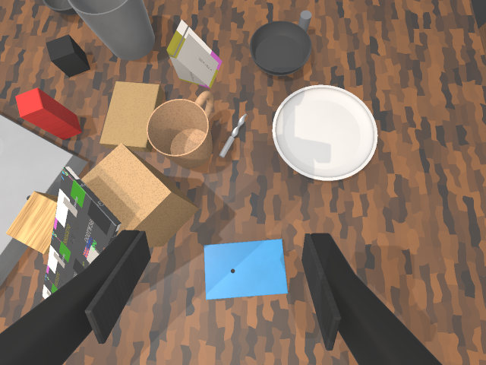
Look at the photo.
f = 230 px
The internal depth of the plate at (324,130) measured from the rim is 9mm.
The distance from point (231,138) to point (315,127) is 121mm.
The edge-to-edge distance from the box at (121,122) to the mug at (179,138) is 23mm.
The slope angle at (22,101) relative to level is 0°.
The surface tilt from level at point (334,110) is 0°.
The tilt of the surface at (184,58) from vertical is 42°.
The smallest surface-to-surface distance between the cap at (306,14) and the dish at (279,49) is 6mm.
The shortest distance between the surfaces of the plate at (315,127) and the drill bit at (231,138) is 39mm.
